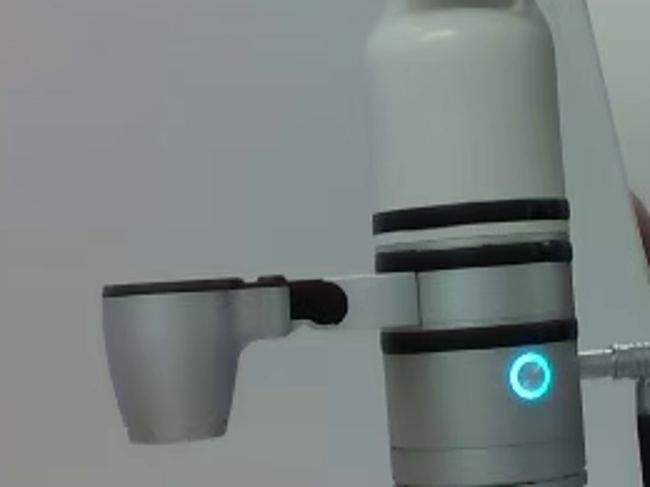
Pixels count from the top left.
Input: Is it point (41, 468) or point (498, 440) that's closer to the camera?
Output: point (498, 440)
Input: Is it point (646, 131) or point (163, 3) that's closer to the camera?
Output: point (163, 3)
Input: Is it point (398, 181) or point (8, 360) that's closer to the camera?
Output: point (398, 181)
